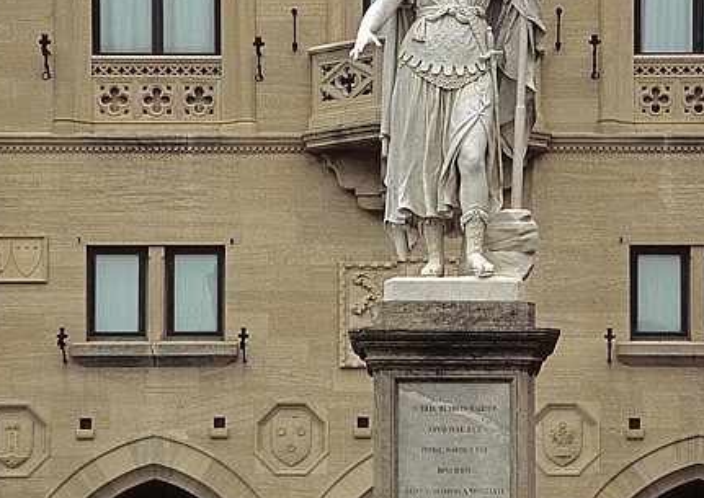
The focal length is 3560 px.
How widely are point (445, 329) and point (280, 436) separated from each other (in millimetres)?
16768

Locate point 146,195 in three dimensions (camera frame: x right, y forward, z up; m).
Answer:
(-2.49, 43.11, 0.65)

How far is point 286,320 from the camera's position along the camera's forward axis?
42909 mm

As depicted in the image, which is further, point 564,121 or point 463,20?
point 564,121

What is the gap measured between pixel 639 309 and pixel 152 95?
6.44m

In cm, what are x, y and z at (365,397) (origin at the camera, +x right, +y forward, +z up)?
(16, 4265, -178)

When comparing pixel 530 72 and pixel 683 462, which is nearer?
pixel 530 72

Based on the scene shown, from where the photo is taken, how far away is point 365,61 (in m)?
42.5

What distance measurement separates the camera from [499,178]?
88.7 ft

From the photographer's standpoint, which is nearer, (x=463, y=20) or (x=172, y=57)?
(x=463, y=20)

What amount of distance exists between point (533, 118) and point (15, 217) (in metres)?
16.1

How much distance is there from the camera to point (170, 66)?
4328 cm

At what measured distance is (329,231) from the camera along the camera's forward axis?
4295 centimetres

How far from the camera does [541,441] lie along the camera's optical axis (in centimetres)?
4249

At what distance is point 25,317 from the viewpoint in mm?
43000

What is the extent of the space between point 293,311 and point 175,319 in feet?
4.76

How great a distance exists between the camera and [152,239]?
4302cm

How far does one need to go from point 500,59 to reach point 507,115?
1.63 ft

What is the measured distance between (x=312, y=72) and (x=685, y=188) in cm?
471

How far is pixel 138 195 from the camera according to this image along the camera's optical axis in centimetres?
4312

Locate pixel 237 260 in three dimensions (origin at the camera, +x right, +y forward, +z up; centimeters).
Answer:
(-138, 4301, -14)
